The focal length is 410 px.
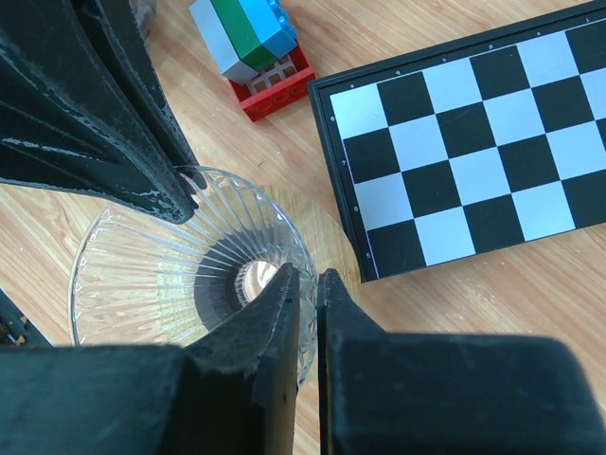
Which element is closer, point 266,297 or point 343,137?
point 266,297

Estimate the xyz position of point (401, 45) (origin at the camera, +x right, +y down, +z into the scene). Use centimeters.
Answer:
(8.3, -15.3, 33.4)

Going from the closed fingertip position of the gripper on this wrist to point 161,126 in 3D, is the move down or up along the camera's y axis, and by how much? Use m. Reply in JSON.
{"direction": "up", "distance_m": 0.047}

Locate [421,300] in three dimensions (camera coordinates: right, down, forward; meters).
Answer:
(0.095, 0.058, 0.317)

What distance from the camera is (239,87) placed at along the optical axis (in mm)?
334

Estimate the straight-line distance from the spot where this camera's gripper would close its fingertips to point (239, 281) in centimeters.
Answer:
5.8

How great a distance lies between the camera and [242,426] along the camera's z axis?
5.8 cm

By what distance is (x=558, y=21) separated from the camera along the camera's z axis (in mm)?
280

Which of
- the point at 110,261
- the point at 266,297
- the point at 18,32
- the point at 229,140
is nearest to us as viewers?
the point at 18,32

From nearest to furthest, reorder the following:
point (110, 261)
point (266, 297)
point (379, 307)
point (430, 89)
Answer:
point (266, 297) → point (110, 261) → point (430, 89) → point (379, 307)

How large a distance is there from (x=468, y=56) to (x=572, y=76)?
7.4cm

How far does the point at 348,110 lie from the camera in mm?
300

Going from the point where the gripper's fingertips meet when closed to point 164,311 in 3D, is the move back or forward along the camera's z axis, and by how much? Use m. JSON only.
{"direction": "forward", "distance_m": 0.030}

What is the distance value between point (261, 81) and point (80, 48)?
0.885ft

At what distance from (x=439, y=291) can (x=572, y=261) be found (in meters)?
0.104

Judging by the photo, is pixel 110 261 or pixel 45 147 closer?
pixel 45 147

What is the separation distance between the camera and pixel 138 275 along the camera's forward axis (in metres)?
0.177

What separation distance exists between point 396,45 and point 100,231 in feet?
0.913

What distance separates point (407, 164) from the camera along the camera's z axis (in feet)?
0.950

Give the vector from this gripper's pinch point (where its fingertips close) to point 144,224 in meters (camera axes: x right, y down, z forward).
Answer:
(-0.069, -0.019, 0.025)

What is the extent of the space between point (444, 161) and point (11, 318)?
40.5 cm

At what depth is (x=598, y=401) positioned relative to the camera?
0.290 metres

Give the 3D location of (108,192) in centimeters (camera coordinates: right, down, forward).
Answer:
(-6.2, -1.1, 13.2)

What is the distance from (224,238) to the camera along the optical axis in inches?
7.38

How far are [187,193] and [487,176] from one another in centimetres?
22.0

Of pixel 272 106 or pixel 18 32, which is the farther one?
pixel 272 106

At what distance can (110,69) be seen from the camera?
10.6cm
